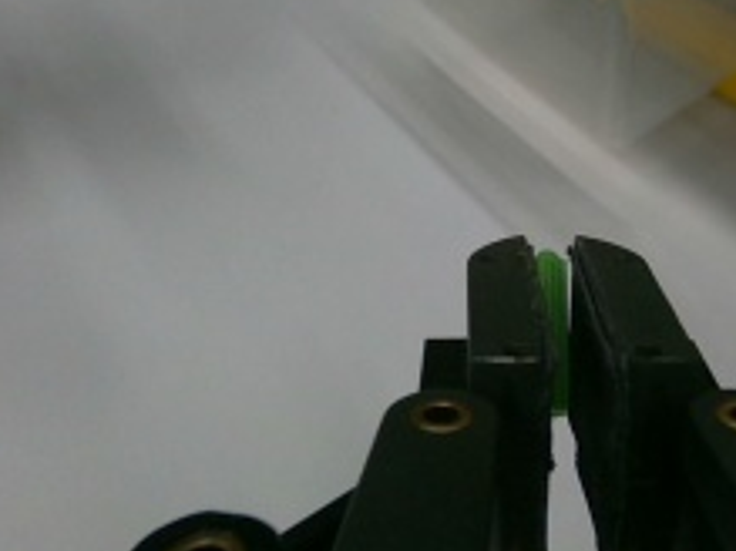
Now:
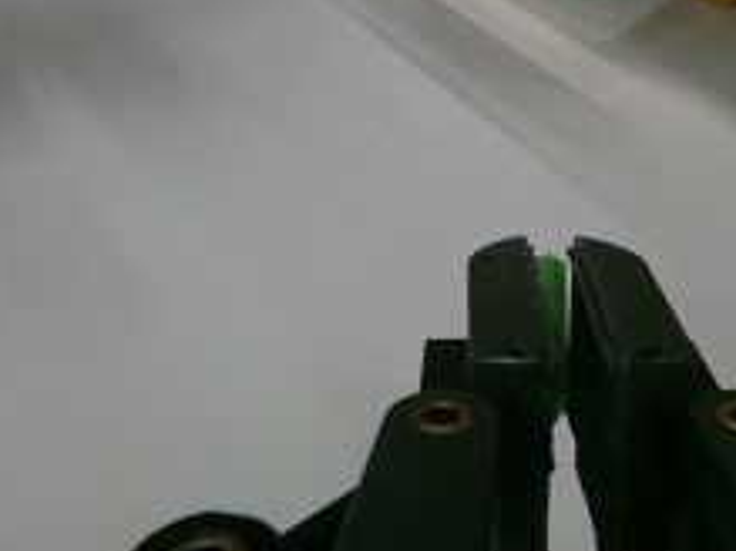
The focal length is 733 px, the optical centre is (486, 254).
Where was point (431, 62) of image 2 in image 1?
[436, 145]
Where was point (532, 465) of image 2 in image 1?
on the gripper
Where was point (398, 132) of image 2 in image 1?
[396, 220]
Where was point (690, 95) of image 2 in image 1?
[696, 202]
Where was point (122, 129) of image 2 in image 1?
[119, 193]
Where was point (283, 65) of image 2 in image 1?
[287, 136]
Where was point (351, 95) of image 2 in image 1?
[352, 175]
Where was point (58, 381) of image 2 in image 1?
[29, 467]
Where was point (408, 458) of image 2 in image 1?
on the gripper
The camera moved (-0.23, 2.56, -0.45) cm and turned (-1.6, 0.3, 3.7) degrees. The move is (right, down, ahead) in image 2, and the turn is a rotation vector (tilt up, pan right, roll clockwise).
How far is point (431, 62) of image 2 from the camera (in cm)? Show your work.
Match in image 1: (436, 145)
Lens distortion: small
With the camera's turn undone = (436, 145) rotated by (1.6, -0.3, -3.7) degrees = (424, 128)
Parallax in y = 128 - 62 = 66 px
Pixels from centre = 128 - 254 = -126 px
Depth = (focal length * move down - pixels from centre * move ahead) / parallax = (733 * 2.56 - (-126) * (-0.45)) / 66 = (1876.48 - 56.7) / 66 = 1819.78 / 66 = 27.6 cm
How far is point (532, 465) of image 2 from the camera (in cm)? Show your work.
Match in image 1: it moves with the camera, so can't triangulate
Depth by eye: about 7.9 cm
